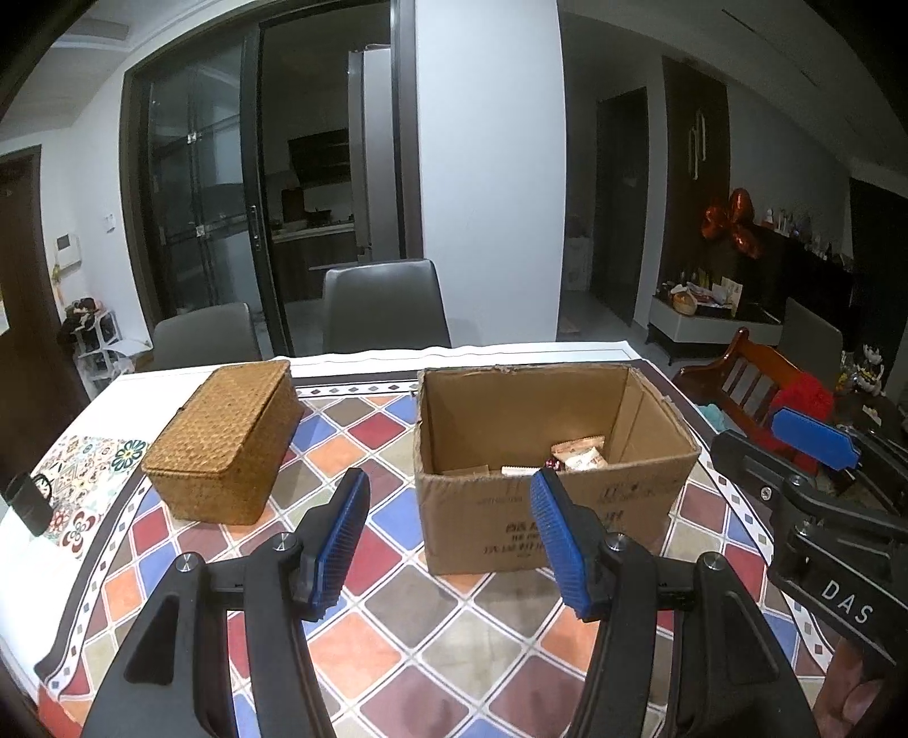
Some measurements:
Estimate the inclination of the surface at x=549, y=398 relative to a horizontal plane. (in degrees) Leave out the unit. 90
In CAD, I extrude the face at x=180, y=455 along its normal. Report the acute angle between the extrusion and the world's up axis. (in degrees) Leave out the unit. 2
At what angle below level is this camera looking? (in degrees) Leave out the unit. 29
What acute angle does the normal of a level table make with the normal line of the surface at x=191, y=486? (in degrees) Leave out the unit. 89
